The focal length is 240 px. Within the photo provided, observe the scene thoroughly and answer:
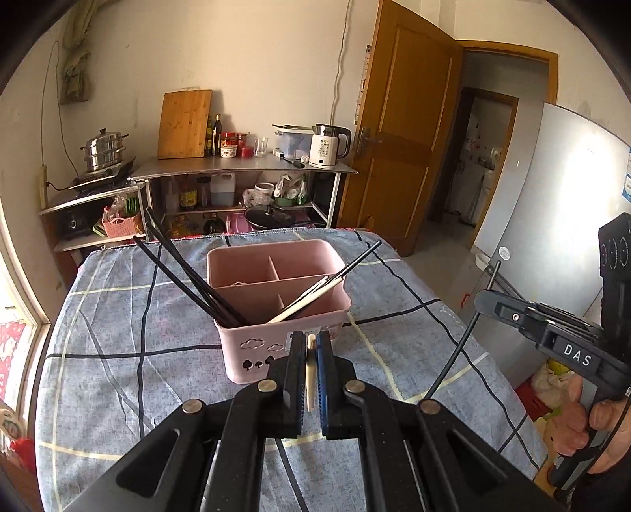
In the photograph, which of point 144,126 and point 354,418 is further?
point 144,126

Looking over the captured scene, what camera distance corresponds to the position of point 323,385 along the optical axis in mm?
82

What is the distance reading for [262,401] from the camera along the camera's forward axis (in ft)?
0.24

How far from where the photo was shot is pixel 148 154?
1.14 meters

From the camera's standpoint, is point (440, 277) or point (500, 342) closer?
point (500, 342)

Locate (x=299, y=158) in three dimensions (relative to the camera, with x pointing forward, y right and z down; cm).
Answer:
(132.2, -8.0, -69.9)

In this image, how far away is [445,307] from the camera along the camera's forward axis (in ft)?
1.47

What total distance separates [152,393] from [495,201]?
307.3 centimetres

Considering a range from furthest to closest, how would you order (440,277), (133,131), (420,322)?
(440,277)
(133,131)
(420,322)

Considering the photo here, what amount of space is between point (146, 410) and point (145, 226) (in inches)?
43.59

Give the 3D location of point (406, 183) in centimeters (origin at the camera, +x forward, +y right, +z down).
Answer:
(156.6, 67.1, -66.2)

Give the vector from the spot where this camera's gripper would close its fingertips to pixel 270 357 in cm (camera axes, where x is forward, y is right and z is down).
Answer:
(14.1, -4.9, 6.2)

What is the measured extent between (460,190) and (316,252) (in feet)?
12.11

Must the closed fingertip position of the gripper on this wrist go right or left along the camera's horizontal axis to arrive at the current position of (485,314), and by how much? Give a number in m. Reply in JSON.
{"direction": "right", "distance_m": 0.133}

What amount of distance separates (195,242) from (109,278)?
0.22m

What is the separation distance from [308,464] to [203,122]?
1.58 m

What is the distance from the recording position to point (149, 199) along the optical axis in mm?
952

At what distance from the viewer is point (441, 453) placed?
0.147 ft

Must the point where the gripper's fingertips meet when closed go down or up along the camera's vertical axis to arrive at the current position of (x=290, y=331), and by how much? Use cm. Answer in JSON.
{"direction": "down", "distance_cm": 2.3}

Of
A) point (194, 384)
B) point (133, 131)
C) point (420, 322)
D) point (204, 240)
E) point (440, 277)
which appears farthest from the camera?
point (440, 277)

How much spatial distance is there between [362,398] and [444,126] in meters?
1.95

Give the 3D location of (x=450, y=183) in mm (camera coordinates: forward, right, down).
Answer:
(2826, 1939, -1290)

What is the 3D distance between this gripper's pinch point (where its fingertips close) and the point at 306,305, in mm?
92

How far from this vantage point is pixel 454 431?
2.05 inches

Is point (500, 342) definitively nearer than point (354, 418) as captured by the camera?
No

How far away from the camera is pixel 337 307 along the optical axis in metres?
0.29

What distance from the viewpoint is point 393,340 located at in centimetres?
36.7
